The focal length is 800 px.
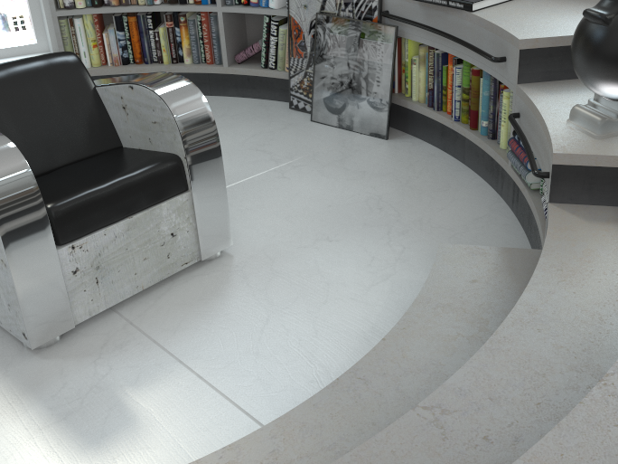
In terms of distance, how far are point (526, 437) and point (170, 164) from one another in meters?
1.58

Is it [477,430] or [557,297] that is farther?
[557,297]

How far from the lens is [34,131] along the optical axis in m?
2.83

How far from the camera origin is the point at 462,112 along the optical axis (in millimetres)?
3582

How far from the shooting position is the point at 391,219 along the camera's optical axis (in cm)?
321

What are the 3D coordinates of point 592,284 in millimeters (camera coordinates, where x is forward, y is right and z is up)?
(2089, 754, -140)

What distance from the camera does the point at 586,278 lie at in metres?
2.12

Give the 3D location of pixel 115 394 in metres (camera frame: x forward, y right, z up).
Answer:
(2.37, -0.56, -0.47)

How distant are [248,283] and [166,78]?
2.52ft

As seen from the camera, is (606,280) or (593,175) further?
(593,175)

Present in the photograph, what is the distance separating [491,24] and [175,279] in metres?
1.58

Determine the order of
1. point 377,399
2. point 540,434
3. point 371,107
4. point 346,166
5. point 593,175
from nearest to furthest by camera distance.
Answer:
point 540,434 < point 377,399 < point 593,175 < point 346,166 < point 371,107

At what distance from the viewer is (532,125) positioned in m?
2.85

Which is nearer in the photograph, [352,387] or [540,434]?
[540,434]

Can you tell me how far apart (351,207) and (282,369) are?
3.50ft

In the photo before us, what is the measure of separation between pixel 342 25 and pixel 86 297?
1.98 m

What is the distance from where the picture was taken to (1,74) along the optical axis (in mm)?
2823

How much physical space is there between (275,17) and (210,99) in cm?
61

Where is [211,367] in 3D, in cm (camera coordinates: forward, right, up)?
(245, -29, -41)

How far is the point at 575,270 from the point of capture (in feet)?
7.06

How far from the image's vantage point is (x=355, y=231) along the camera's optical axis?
3.14m

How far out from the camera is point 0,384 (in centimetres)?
245

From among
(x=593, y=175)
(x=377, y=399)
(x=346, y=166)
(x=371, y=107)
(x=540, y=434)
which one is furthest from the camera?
(x=371, y=107)
